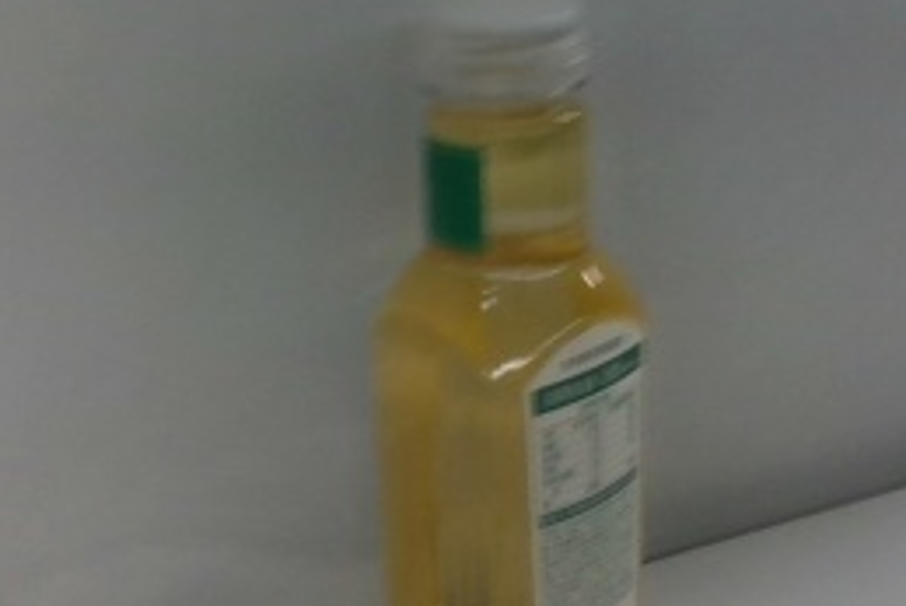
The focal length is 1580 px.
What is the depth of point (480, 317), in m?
0.340
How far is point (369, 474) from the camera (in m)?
0.439
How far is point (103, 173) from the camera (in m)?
0.366
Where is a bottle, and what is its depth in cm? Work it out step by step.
Position in the image: (508, 352)
Edges: (379, 387), (638, 387)
Size in pixels = 638 - 379 = 259 px
Physical size ≈ 5.8 cm
Distance from the camera = focal length * physical size / size in pixels = 1580 * 5.8 / 259 = 35.4 cm
